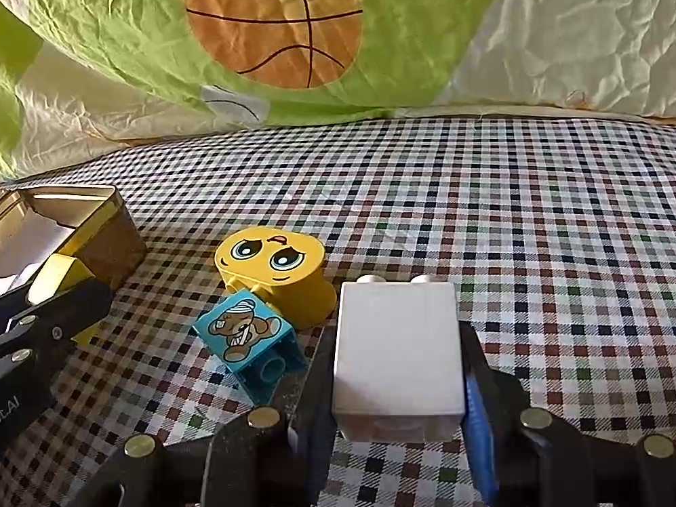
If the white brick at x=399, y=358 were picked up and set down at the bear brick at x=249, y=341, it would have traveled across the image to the left.
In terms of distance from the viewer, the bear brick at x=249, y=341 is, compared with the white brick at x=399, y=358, farther.
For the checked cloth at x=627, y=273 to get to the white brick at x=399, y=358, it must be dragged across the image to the left.
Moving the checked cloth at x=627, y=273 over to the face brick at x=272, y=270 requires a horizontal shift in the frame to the left.
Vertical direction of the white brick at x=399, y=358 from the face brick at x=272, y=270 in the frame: down
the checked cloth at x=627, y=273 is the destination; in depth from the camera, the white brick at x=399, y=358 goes farther
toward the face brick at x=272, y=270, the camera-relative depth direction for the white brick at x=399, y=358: farther
